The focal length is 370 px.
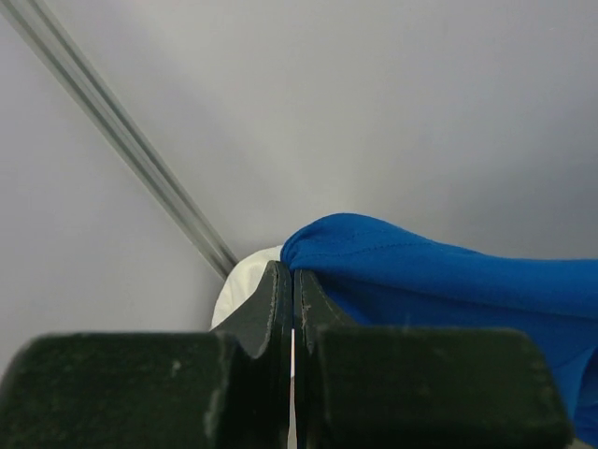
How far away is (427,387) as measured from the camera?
0.103ft

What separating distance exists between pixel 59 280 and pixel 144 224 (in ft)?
0.445

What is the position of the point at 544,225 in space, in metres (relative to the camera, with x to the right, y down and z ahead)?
(0.327, -0.001, 0.485)

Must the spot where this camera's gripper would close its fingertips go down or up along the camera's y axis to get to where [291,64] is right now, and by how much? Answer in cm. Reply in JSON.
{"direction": "up", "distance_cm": 19.0}

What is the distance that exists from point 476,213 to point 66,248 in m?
0.501

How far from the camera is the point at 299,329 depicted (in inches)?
3.25

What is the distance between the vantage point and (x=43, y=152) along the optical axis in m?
0.383

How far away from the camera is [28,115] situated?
0.374 metres

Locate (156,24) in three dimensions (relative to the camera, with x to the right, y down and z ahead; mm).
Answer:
(-150, -211, 380)

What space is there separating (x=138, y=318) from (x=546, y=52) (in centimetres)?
53.8

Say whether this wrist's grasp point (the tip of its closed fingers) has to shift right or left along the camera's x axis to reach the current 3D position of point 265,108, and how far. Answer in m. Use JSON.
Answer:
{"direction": "left", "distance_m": 0.037}

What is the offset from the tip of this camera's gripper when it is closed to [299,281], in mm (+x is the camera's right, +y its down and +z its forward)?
(3, -1, -30)

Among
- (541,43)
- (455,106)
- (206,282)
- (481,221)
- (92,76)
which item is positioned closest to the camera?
(541,43)

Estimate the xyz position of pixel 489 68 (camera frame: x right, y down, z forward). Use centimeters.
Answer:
(18.7, -15.6, 35.9)

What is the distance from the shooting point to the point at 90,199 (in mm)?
426

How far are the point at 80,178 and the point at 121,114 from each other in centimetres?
9.7

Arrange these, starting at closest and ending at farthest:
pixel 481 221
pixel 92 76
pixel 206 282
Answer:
pixel 92 76 → pixel 481 221 → pixel 206 282

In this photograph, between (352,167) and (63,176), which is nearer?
(63,176)

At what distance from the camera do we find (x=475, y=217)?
0.494 meters

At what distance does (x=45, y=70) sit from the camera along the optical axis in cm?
39.7

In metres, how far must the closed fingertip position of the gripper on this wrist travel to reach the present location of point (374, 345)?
0.116

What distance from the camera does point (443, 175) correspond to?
45.6cm

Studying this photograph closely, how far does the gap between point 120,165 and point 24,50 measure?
0.490 ft

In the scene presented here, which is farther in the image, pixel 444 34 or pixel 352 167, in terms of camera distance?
pixel 352 167

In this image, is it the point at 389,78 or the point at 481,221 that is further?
the point at 481,221

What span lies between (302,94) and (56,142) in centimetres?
27.5

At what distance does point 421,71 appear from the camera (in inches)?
14.64
